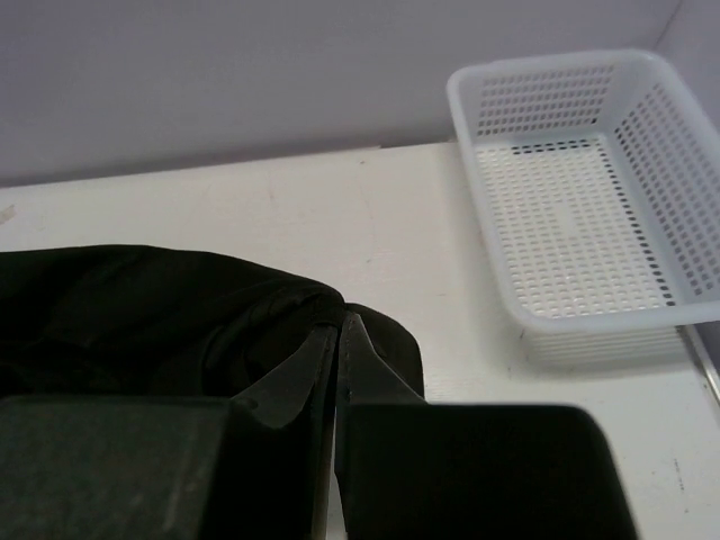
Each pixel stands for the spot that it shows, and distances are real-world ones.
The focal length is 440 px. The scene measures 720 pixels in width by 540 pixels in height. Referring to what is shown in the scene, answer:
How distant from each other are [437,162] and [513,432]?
0.600m

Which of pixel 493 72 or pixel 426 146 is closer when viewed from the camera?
pixel 493 72

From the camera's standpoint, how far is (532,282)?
0.505m

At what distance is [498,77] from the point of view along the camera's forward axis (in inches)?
21.21

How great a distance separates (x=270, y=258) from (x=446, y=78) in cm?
31.7

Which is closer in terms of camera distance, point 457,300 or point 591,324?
point 591,324

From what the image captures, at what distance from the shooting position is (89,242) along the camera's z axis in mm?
578

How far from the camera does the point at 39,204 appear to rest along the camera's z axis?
616mm

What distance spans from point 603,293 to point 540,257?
0.257 ft

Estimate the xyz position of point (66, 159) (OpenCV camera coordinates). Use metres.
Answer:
(-0.411, -0.165, 0.610)

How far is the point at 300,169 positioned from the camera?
0.612 meters

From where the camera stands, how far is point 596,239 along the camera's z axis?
527 mm

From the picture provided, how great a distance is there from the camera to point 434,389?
1.505 ft

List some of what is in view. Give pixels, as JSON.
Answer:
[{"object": "cloth", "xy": [169, 305]}]

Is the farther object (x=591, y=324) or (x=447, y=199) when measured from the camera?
(x=447, y=199)

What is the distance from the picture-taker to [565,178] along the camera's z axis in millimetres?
573

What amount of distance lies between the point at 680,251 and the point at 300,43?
19.19 inches

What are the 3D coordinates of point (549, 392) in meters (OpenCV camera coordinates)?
(0.194, 0.118, 0.449)
